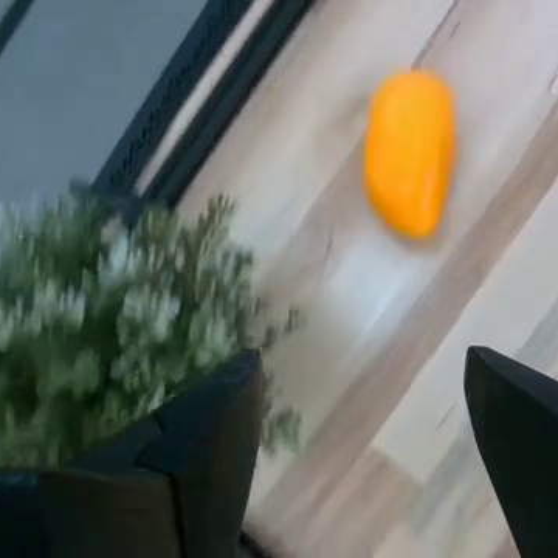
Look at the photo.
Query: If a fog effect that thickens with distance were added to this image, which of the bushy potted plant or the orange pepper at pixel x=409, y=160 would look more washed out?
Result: the orange pepper
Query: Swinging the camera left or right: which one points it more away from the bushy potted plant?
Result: right
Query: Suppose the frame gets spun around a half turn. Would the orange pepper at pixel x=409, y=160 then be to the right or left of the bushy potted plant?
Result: left
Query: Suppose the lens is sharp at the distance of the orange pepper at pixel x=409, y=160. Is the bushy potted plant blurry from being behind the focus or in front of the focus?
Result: in front of the focus
